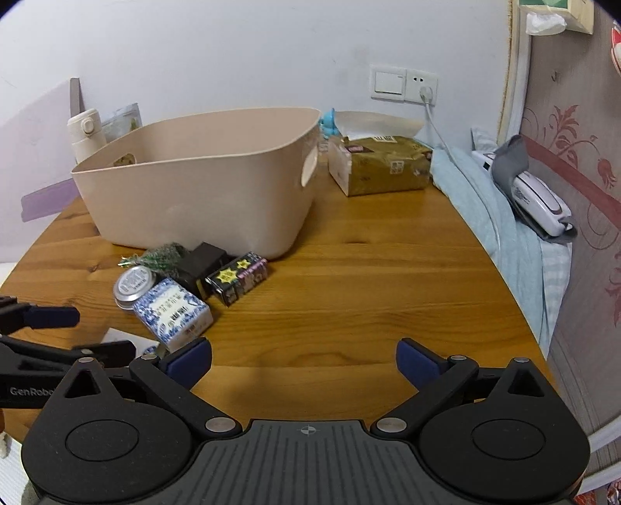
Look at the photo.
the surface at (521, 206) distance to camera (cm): 41.3
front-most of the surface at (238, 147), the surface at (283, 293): surface at (283, 293)
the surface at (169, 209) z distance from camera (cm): 24.4
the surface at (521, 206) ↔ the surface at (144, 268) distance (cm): 58.6
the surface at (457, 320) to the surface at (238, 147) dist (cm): 36.2
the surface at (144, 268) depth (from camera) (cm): 25.7
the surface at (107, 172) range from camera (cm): 22.1
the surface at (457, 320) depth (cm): 22.7
